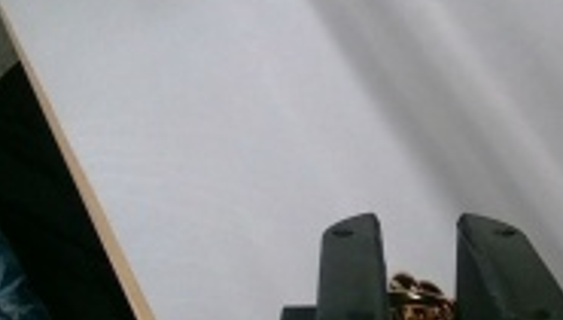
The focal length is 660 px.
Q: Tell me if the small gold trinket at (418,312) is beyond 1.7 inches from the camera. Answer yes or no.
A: yes
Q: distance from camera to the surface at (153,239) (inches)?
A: roughly 8.0 inches
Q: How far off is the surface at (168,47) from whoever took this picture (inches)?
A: roughly 8.8 inches
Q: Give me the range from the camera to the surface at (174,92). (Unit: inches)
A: roughly 8.5 inches
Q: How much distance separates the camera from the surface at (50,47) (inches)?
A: roughly 9.1 inches
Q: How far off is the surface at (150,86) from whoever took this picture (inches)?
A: roughly 8.6 inches
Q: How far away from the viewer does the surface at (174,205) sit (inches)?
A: roughly 8.1 inches
